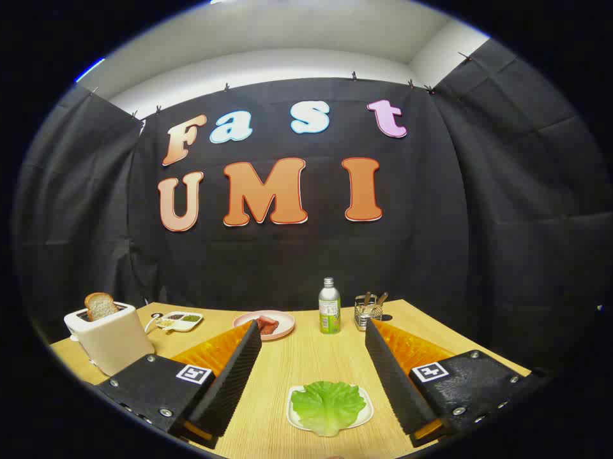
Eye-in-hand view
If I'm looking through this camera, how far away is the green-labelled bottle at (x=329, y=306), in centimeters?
55.0 centimeters
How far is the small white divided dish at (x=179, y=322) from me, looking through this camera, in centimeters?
56.5 centimeters
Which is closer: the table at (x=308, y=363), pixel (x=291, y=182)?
The table at (x=308, y=363)
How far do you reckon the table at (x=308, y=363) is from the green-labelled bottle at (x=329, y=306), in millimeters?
198 millimeters
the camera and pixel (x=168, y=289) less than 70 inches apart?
Yes
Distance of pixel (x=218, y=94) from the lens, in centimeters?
93.1 centimeters
